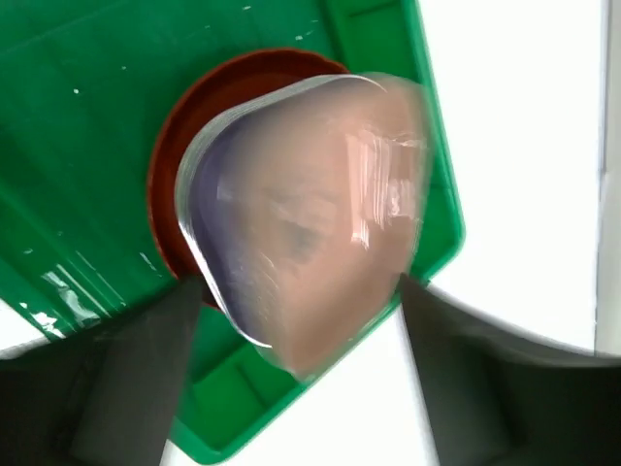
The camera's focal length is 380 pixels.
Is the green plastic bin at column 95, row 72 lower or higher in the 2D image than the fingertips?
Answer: higher
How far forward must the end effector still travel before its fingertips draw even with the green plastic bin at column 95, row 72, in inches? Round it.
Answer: 4 inches
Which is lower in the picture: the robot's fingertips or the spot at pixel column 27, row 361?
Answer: the spot at pixel column 27, row 361
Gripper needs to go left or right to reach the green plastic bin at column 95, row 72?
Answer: left
